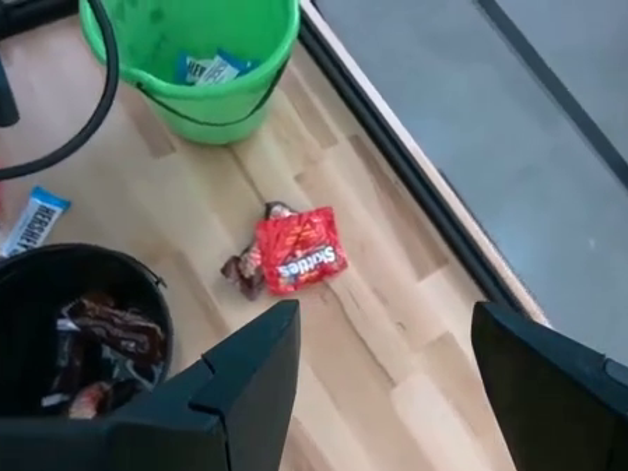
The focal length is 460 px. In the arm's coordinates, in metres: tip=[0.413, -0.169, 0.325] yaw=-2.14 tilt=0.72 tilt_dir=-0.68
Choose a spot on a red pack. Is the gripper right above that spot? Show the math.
Red pack: pixel (301, 250)
Where the gripper would land: (333, 394)
Error right in the picture ≈ -0.035 m
Error up in the picture ≈ 0.129 m
Picture right, in the arm's axes = (cos(yaw), sin(yaw)) = (cos(-2.14), sin(-2.14)) = (-0.539, -0.842)
Picture up, in the arm's axes = (-sin(yaw), cos(yaw)) = (0.842, -0.539)
Move = error right × picture right + error up × picture up = -0.035 × (-0.539, -0.842) + 0.129 × (0.842, -0.539) = (0.127, -0.040) m
Goal = tip + move = (0.413, -0.169) + (0.127, -0.040) = (0.540, -0.209) m
Length of the move = √(0.127² + (-0.040)²) = 0.133 m
Lined up (within 0.02 m)? 0.133 ≥ 0.02, so no
